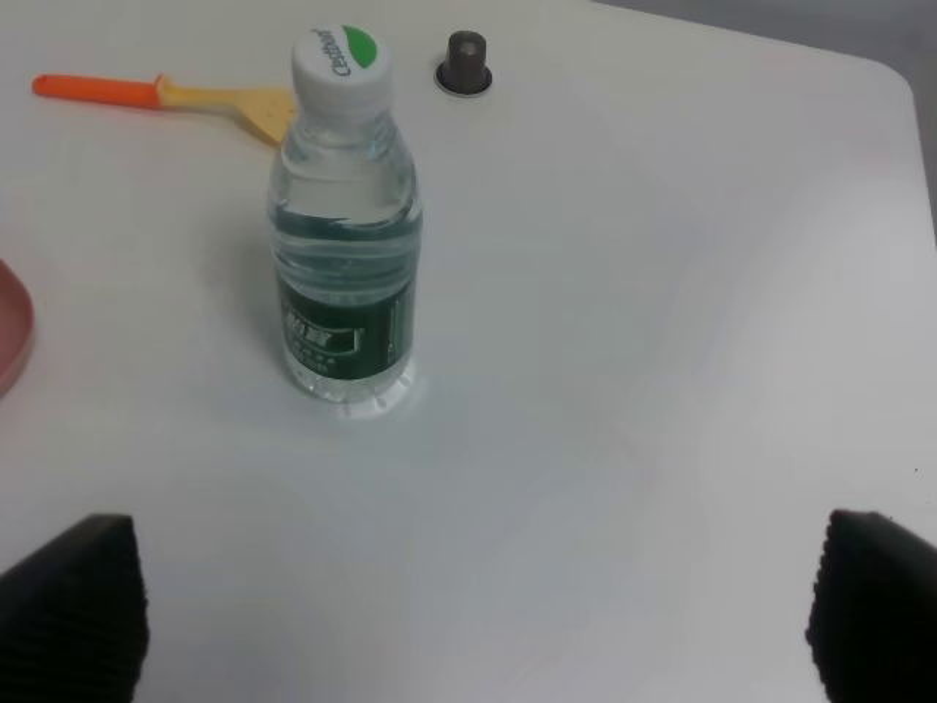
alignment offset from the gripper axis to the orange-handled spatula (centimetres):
10.5 to the left, 0.5 up
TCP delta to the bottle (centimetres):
4.1 to the left, 0.2 up, 21.5 forward
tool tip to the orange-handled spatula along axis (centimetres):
42.7
